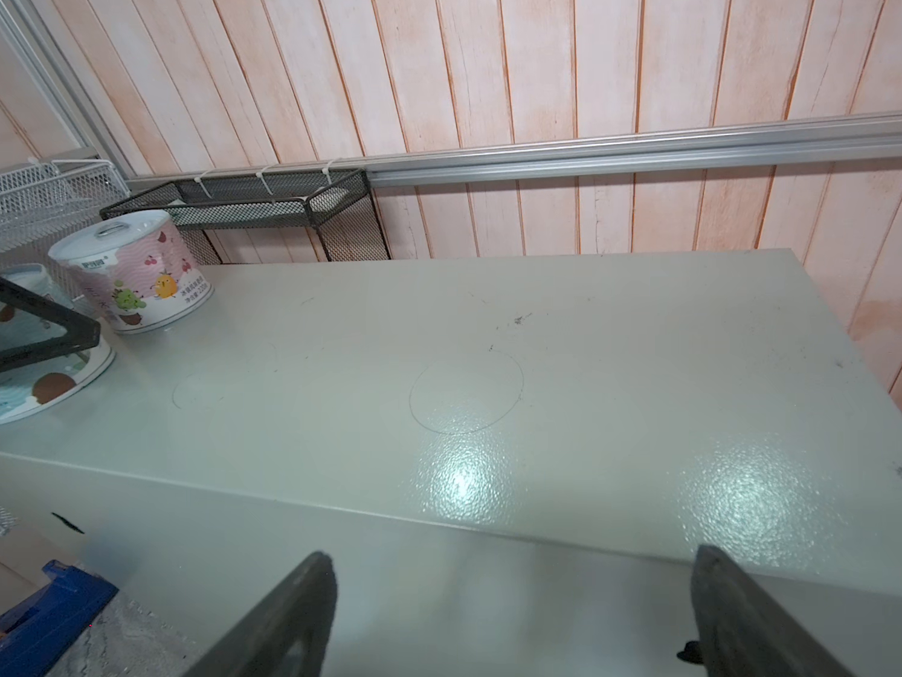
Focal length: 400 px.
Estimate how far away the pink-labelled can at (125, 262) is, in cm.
30.0
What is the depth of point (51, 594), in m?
0.48
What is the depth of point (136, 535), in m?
0.25
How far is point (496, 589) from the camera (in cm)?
17.4
